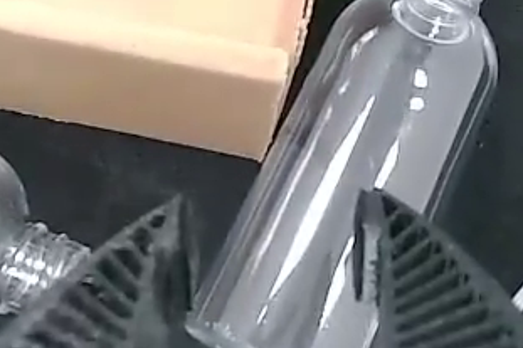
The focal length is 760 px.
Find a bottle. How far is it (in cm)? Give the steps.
Pixel: (390, 103)
Edge pixels: (282, 125), (442, 195)
Span in the image = √((442 − 282)² + (195 − 125)²) = 175 px
Physical span ≈ 3.8 cm
Distance = focal length × physical span ÷ span in the image = 760 × 3.8 ÷ 175 = 16.5 cm
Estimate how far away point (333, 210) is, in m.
0.16
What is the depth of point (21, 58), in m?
0.16
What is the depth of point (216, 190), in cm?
19.0
